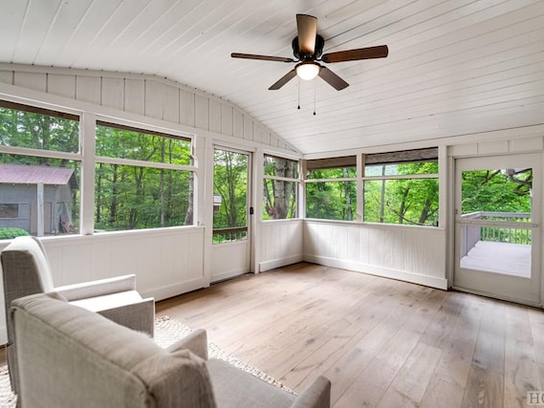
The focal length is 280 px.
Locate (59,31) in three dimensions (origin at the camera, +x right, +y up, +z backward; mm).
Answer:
(-1530, 1252, -2061)

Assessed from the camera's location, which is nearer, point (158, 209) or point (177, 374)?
point (177, 374)

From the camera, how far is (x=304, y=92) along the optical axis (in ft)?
11.3

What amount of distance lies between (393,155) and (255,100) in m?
2.32

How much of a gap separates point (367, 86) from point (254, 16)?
1.57 m

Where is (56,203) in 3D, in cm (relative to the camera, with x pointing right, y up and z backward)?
(-209, 1, -277)

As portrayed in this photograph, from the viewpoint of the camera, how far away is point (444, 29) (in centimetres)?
216

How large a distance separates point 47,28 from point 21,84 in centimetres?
84

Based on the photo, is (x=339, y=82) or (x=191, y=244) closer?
(x=339, y=82)

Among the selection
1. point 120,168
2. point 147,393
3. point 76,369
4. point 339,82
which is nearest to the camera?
point 147,393

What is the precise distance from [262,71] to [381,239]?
311 centimetres

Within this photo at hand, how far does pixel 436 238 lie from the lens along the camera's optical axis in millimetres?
3852

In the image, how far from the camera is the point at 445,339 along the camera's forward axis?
8.02ft

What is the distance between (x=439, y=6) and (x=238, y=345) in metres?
3.10

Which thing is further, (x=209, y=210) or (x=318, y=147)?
(x=318, y=147)

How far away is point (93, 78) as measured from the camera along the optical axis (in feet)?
9.57

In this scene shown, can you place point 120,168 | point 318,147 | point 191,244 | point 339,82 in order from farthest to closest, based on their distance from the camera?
point 318,147
point 191,244
point 120,168
point 339,82

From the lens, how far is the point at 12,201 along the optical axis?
2.54 metres

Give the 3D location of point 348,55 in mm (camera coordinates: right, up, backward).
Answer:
(593, 1144, -2098)

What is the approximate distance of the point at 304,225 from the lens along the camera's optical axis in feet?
18.2

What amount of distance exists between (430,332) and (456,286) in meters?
1.63

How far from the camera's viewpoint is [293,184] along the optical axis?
216 inches

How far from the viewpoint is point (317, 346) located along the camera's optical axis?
7.79 ft
